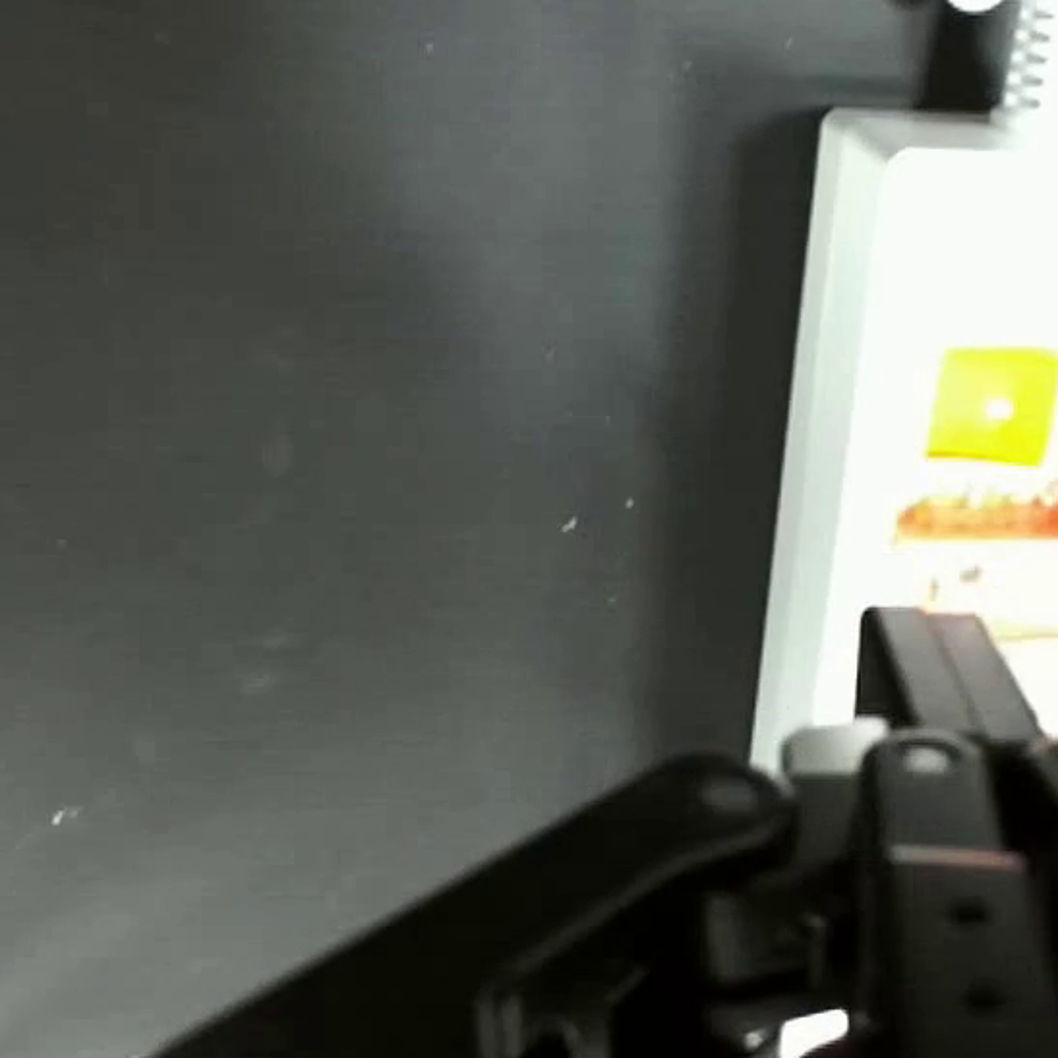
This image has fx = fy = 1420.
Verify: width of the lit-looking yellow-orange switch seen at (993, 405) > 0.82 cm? yes
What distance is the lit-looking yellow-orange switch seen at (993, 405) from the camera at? about 22.1 cm
